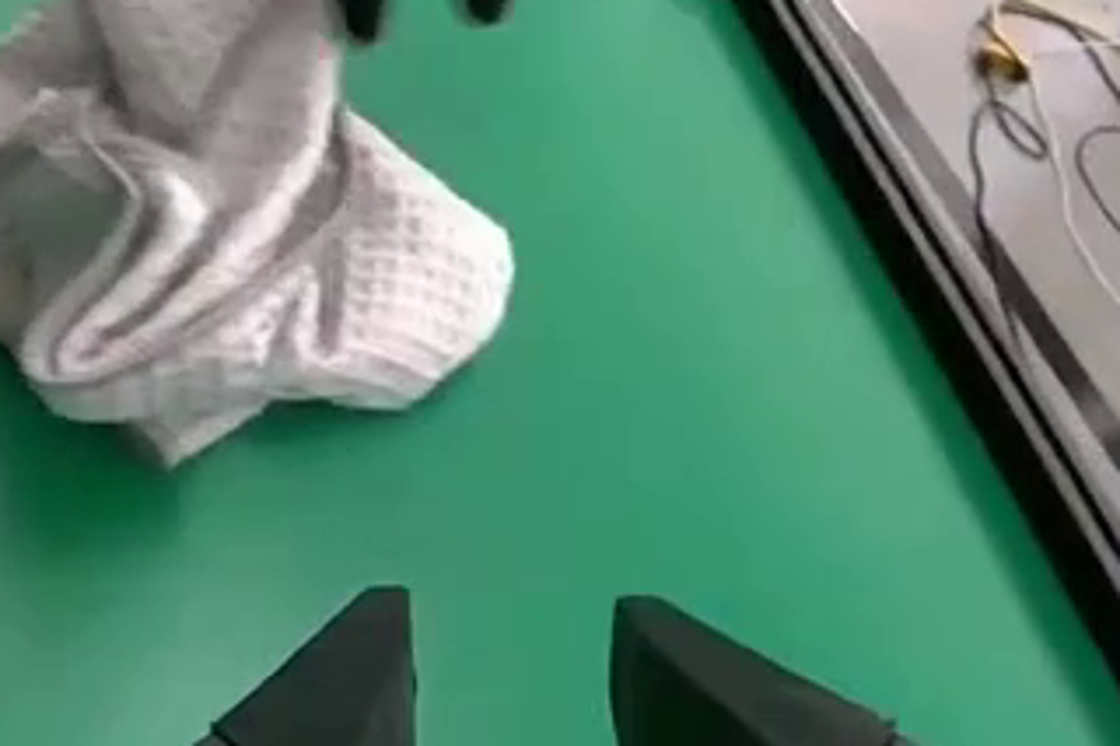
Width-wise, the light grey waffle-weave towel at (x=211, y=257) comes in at 136 mm.
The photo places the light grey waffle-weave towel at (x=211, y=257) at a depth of 257 mm.
